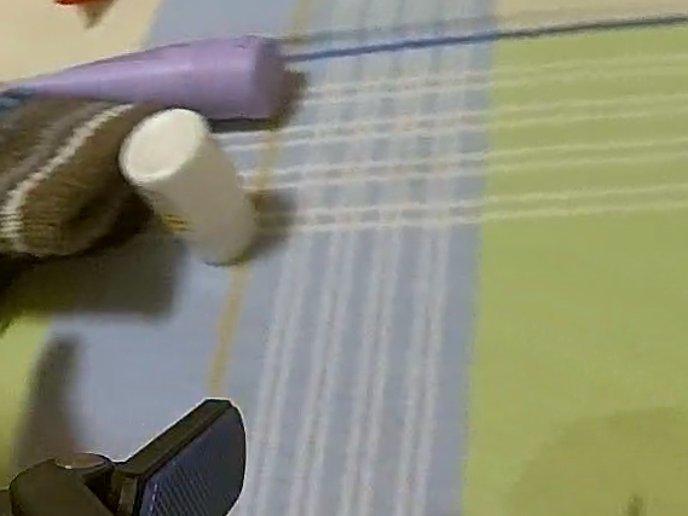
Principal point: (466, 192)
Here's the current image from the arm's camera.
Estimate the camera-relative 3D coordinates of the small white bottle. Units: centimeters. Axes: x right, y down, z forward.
(-8.4, -1.1, 24.2)
